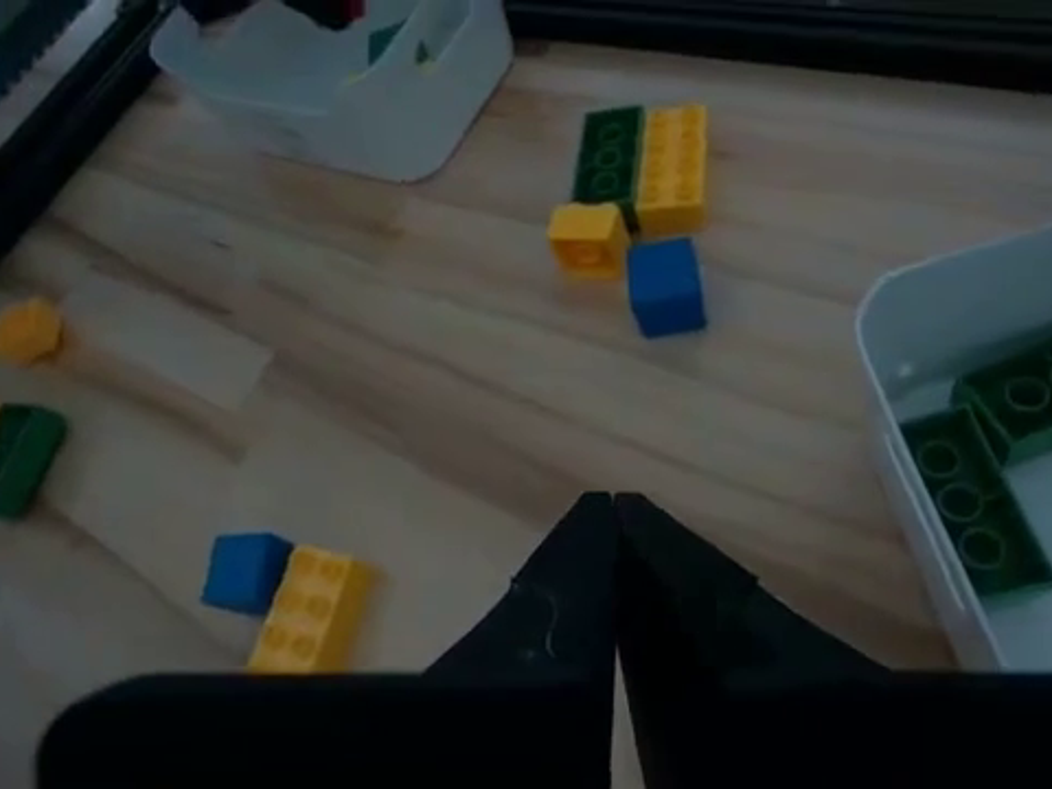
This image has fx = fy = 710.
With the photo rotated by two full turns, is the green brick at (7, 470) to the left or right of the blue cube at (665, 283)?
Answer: left
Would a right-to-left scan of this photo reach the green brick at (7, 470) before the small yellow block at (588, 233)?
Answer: no
